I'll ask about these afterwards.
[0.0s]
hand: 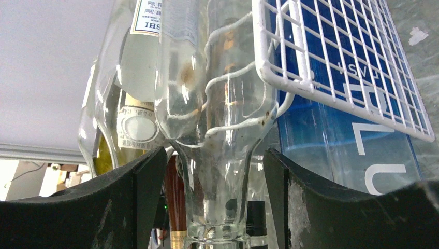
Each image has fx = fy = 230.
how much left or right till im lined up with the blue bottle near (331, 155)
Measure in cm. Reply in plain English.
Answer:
Roughly 6.7 cm right for the blue bottle near (331, 155).
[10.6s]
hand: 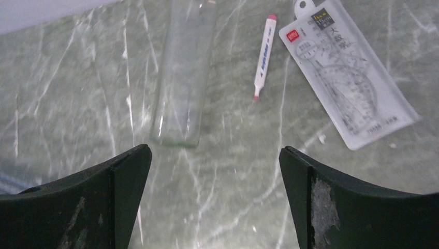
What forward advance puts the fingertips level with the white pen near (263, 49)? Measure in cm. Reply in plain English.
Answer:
17.7 cm forward.
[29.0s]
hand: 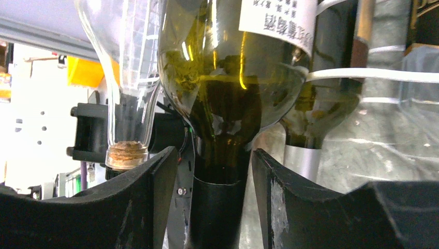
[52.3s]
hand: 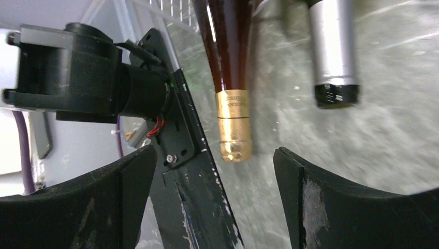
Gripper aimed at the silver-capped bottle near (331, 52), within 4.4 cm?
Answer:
No.
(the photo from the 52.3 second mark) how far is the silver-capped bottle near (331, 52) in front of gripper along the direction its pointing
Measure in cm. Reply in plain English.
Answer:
About 4.5 cm, forward only.
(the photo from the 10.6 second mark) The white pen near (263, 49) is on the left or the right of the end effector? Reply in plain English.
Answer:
Right for the white pen near (263, 49).
